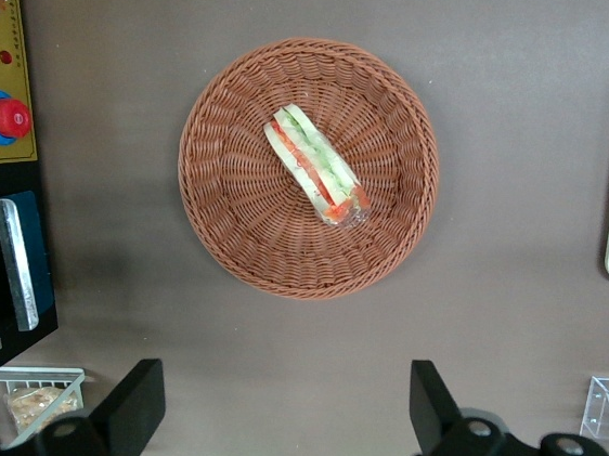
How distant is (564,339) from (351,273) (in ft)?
1.015

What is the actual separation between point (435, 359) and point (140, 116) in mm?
501

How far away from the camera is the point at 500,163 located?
49.7 centimetres

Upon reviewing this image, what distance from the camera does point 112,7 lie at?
0.497 m

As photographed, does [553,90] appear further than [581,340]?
No

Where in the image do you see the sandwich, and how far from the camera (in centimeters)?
[316,167], 42.3 centimeters

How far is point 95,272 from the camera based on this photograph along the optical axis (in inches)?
23.11

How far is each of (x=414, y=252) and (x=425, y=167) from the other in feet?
0.425

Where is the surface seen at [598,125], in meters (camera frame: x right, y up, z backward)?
(0.343, 0.120, -0.475)

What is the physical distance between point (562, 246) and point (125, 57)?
0.586 metres

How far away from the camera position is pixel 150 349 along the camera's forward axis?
611 millimetres

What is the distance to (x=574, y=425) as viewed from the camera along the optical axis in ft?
1.896

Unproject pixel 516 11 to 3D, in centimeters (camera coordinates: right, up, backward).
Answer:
(23.4, 24.0, -45.5)

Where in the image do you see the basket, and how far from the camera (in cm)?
(231, 237), 52.5 cm

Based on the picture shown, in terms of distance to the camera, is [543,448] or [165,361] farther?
[165,361]

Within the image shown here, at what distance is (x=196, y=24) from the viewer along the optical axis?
0.492 meters

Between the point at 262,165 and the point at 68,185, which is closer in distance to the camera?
the point at 262,165

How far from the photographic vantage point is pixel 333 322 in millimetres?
573

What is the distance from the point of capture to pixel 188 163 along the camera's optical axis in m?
0.484
